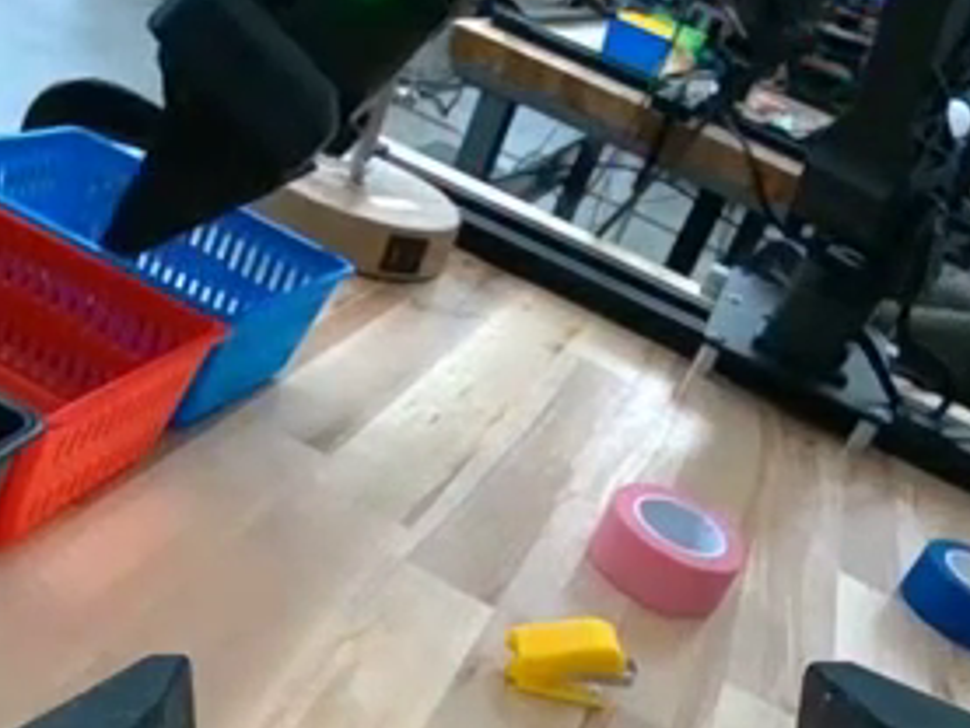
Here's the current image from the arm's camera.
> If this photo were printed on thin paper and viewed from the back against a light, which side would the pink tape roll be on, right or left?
Left
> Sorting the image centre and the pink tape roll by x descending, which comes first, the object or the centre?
The object
